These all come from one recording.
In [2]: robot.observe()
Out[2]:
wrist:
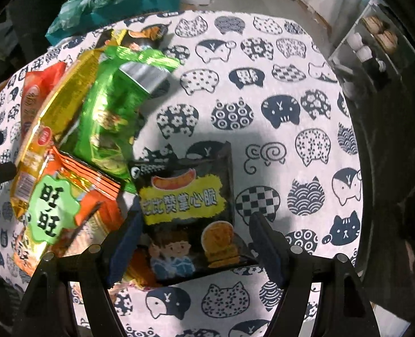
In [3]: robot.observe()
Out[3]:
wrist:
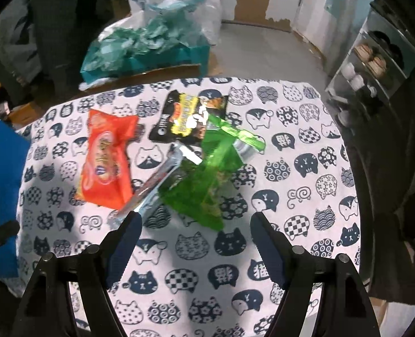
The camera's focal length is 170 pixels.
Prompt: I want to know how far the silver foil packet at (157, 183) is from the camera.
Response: 0.205m

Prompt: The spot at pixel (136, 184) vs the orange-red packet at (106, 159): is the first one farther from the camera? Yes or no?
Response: yes

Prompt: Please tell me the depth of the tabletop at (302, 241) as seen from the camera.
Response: 0.200m

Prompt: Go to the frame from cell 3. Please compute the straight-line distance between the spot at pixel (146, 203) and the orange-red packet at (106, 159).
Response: 0.077m

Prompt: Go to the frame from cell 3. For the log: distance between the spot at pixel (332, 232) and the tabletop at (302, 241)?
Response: 0.052m

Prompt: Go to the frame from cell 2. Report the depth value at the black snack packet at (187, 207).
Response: 0.114m

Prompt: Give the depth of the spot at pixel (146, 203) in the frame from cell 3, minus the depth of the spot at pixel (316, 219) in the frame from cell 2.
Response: 0.062m

